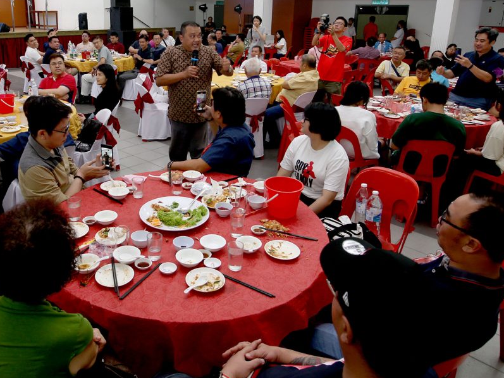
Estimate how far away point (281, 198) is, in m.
2.359
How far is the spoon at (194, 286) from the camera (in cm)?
178.3
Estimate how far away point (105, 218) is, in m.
2.281
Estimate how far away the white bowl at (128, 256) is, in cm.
197.7
